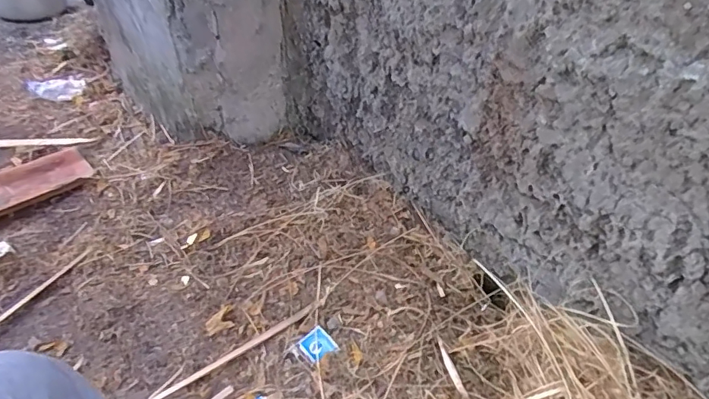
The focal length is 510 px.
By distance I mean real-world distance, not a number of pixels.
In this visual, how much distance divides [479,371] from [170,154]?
1.01 meters

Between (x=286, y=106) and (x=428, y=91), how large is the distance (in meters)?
0.52

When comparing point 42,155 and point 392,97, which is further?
point 42,155

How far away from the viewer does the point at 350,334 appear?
1.03 meters

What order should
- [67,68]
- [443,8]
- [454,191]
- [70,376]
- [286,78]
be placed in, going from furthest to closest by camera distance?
1. [67,68]
2. [286,78]
3. [454,191]
4. [443,8]
5. [70,376]

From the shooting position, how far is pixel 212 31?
49.00 inches

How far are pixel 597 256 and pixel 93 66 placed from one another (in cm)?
177.6

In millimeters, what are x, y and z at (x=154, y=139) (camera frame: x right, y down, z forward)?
(-605, -180, 1534)

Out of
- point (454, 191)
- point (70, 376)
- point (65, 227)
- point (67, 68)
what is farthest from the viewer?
point (67, 68)

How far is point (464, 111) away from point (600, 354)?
0.52 m

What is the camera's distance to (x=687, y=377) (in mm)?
919

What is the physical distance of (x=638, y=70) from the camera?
77.3 cm

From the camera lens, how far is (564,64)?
85.3 cm

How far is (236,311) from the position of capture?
107.8 cm

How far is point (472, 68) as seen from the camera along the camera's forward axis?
1002 millimetres

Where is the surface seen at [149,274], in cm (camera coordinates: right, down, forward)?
(-46.8, 17.0, 115.6)

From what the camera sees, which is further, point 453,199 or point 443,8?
point 453,199

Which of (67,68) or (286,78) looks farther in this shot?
(67,68)

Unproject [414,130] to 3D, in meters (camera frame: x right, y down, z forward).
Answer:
(0.140, -0.163, 1.189)

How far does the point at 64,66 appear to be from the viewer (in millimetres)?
1871

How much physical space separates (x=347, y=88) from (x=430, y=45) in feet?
0.97

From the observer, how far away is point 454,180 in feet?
3.77

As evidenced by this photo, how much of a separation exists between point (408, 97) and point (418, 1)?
0.704 feet
